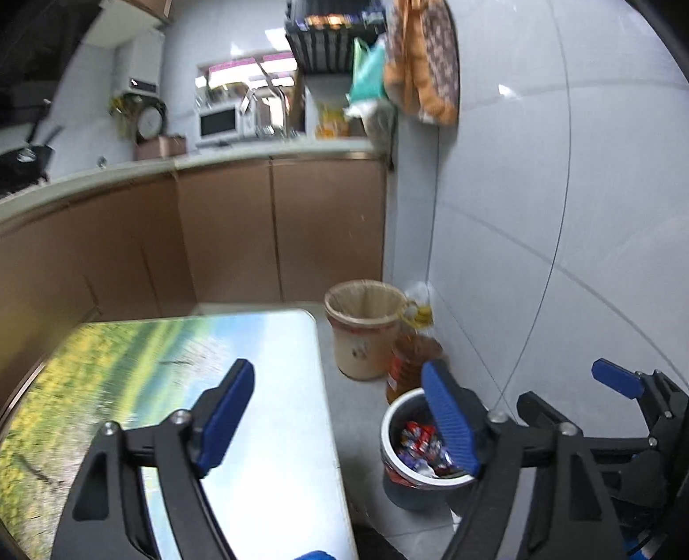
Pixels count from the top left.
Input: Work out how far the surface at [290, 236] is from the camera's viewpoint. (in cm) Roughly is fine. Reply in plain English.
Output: Relative to the camera, the surface at [290, 236] sits at a depth of 110 centimeters.
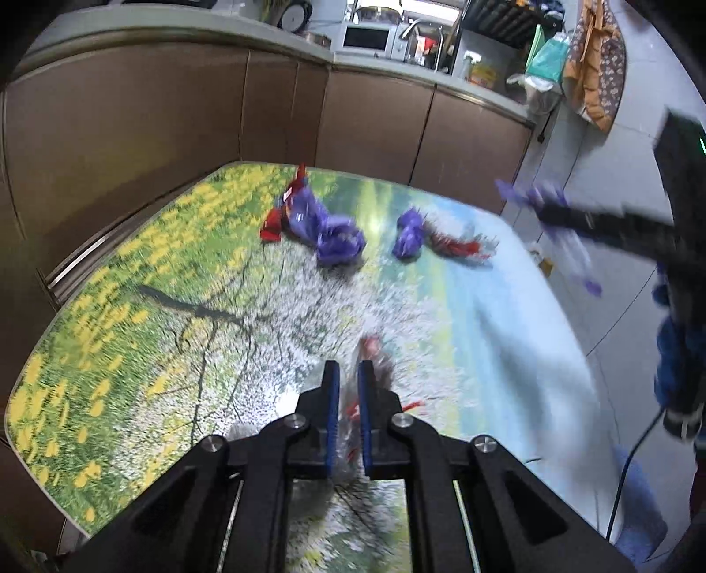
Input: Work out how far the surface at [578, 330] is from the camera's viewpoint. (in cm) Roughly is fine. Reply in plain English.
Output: Relative to the camera, the surface at [578, 330] sits at a depth of 58 centimeters.
